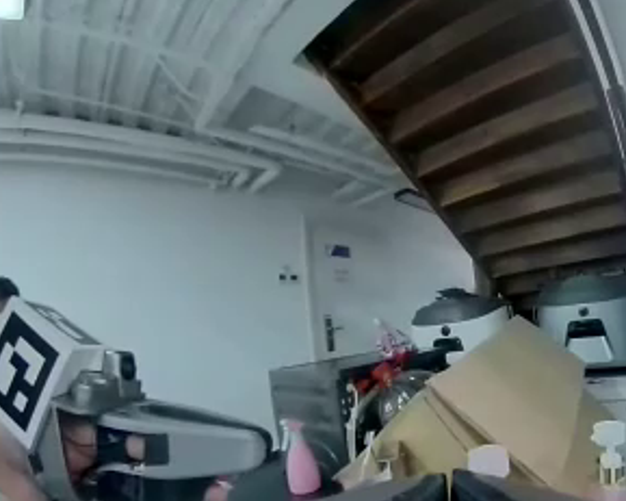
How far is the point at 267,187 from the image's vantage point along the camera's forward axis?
122.35 inches

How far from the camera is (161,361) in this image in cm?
238.7

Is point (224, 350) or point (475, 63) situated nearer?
point (475, 63)

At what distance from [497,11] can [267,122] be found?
1.771 metres

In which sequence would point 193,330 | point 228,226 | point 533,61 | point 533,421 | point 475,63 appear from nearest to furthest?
point 533,421
point 533,61
point 475,63
point 193,330
point 228,226

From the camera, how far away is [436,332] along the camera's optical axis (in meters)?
1.537

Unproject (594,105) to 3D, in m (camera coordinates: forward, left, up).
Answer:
(1.155, -1.268, 0.797)

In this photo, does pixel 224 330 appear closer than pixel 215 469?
No

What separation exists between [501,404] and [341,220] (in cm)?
304.2

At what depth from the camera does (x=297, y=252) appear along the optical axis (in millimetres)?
3120

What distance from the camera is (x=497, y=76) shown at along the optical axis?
1.404m

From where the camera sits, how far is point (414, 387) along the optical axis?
0.893 meters

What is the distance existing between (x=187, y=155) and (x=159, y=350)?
133.7cm

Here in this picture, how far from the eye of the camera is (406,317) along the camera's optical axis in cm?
355.9

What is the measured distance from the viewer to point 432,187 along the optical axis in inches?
84.92

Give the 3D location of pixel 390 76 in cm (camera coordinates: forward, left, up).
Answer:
(170.9, -35.8, 95.4)

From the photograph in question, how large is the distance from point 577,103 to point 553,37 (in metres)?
0.347

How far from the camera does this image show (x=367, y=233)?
11.644 ft

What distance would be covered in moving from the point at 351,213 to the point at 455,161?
171.8 cm

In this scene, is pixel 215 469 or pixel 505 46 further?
pixel 505 46

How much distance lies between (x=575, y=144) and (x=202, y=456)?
2.042 m

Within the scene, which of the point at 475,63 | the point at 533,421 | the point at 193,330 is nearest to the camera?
the point at 533,421

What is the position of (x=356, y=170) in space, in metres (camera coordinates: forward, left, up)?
(2.843, -0.342, 0.687)
